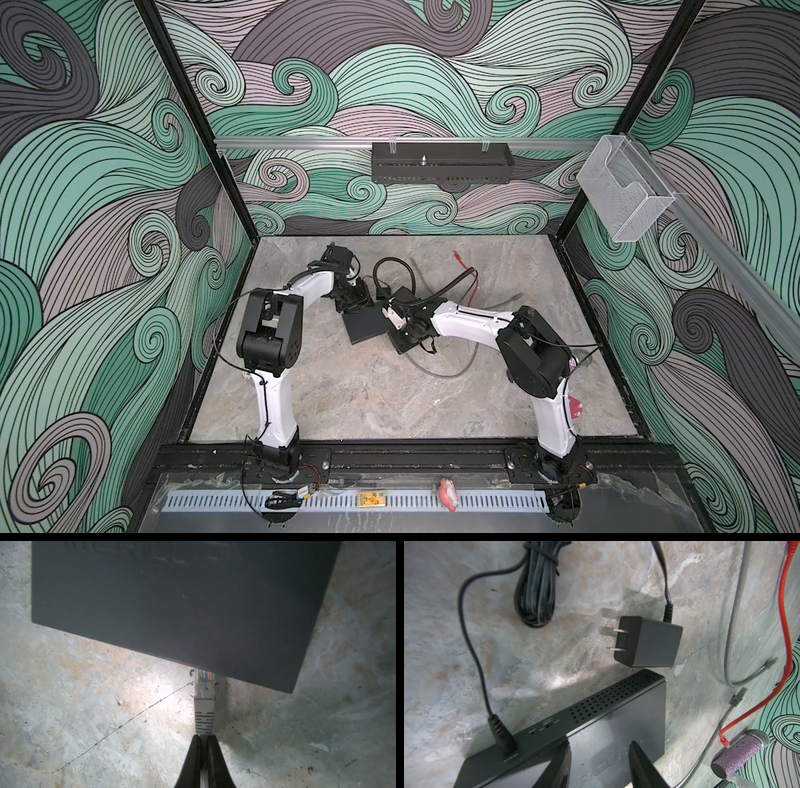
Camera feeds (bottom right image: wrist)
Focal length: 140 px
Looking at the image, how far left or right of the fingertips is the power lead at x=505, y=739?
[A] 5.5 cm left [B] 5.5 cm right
A

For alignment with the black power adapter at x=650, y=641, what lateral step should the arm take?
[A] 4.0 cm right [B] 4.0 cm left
A

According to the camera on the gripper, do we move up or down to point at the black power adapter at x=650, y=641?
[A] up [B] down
A

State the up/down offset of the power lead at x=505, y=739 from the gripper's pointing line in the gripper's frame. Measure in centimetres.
1.5 cm up

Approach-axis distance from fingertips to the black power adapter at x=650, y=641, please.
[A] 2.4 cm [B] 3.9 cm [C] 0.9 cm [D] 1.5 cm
B

